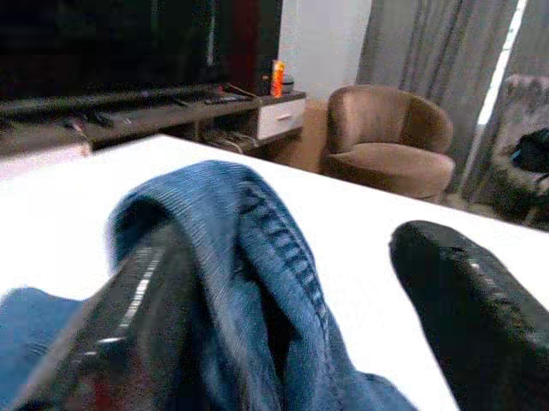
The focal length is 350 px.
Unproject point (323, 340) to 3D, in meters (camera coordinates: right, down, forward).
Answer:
(0.018, 0.049, 0.122)

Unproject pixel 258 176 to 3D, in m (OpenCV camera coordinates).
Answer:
(-0.005, -0.009, 0.126)

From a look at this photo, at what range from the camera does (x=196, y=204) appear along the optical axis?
0.091 meters

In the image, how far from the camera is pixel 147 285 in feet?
0.221

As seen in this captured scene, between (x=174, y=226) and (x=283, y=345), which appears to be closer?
(x=174, y=226)

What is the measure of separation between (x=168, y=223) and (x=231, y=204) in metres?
0.027

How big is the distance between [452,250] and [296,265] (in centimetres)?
5.4

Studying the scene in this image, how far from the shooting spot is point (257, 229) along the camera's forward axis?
4.58 inches

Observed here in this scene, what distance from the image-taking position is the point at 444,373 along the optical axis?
0.269 feet

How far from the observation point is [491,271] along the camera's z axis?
0.235 feet

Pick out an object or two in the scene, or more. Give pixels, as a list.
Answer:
- brown upholstered armchair (386, 138)

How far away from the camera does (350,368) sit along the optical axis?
0.490ft

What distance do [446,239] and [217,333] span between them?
62 millimetres

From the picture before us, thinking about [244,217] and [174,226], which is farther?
[244,217]

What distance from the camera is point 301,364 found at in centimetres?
11.4

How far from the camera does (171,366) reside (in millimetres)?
69
